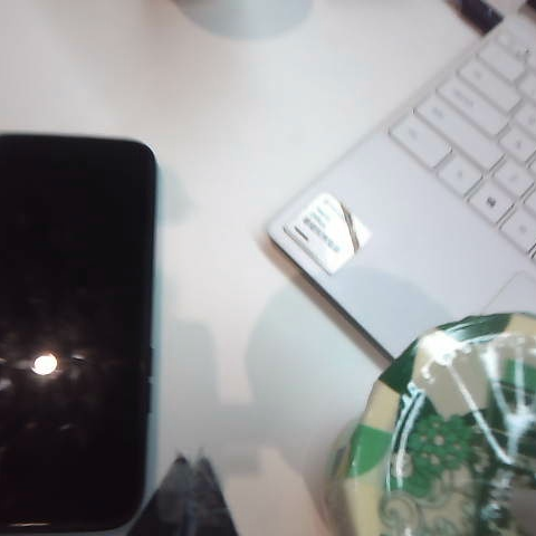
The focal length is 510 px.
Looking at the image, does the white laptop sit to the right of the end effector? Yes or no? Yes
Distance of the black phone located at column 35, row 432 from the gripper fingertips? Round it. The straight-line distance between the gripper tips and the black phone is 5 inches.
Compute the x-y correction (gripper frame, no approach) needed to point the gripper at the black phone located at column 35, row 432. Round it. Aligning the claw with the black phone located at column 35, row 432 in the gripper's frame takes 3 inches to the left and 3 inches down.
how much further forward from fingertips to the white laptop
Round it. Ignoring sideways offset, the white laptop is ahead of the fingertips along the gripper's pointing direction by 6 inches.
